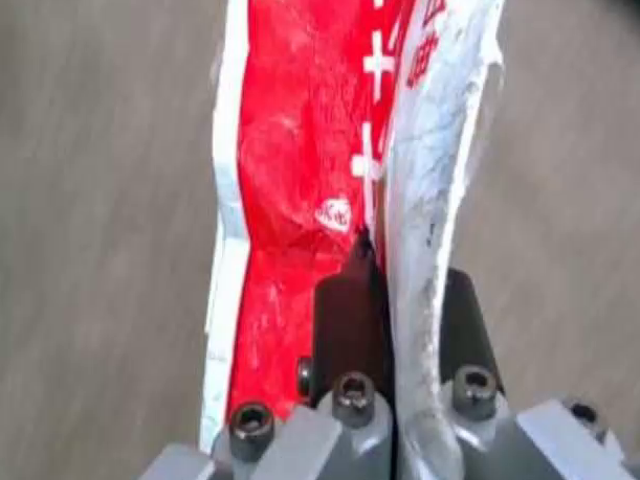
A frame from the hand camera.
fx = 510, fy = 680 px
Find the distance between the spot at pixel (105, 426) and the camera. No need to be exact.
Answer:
30 centimeters
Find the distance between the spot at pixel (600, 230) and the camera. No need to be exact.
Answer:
47 centimeters
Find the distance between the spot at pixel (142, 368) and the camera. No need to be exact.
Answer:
31 centimeters
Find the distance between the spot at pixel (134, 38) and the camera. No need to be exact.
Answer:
41 centimeters
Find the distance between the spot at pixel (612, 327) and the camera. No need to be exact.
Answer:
43 centimeters
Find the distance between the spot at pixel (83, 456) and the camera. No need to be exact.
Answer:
29 centimeters
